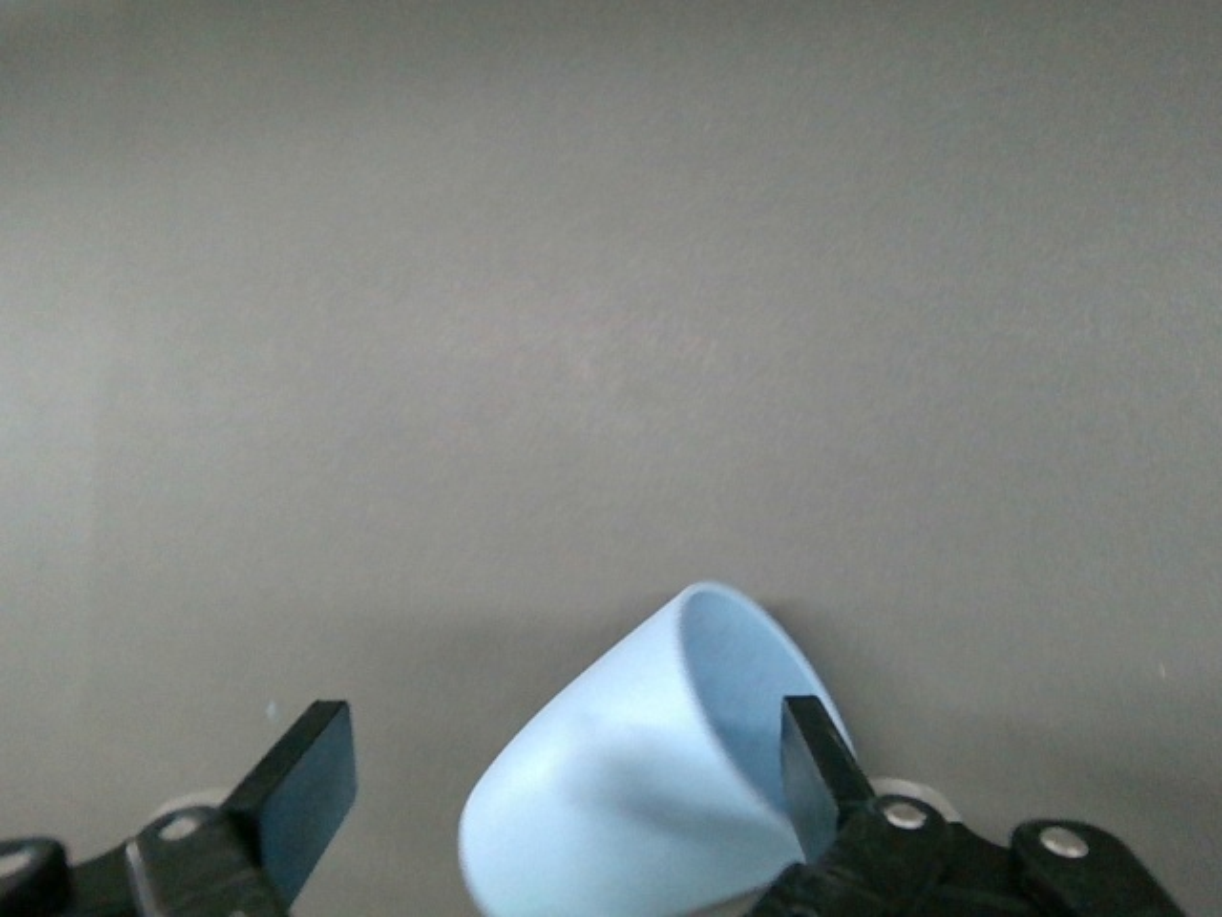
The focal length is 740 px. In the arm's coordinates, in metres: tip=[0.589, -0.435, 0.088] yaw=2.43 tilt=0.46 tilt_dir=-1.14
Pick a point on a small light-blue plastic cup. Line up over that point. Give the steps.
Small light-blue plastic cup: pixel (640, 784)
Spot straight below the gripper: (598, 731)
Error right in the image ≈ 0.011 m
Error up in the image ≈ -0.011 m
Image right, in the arm's axes = (cos(yaw), sin(yaw)) = (cos(2.43), sin(2.43)) = (-0.757, 0.653)
Image up, in the arm's axes = (-sin(yaw), cos(yaw)) = (-0.653, -0.757)
Move = error right × image right + error up × image up = 0.011 × (-0.757, 0.653) + (-0.011) × (-0.653, -0.757) = (-0.001, 0.016) m
Target = tip + move = (0.589, -0.435) + (-0.001, 0.016) = (0.588, -0.419) m
Distance to move = √((-0.001)² + 0.016²) = 0.016 m
Lined up before the move (within 0.02 m)? 0.016 < 0.02, so yes
